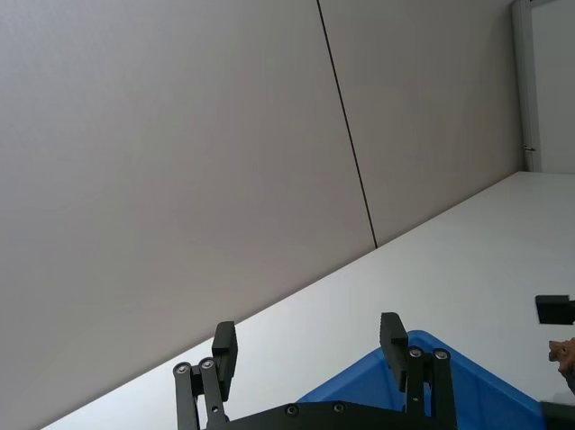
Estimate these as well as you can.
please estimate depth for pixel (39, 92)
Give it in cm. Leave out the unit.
39.8

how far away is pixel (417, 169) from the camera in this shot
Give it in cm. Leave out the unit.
67.1

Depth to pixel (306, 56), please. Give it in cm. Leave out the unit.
53.7

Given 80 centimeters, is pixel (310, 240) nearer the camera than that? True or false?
True

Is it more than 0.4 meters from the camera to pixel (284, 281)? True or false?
True

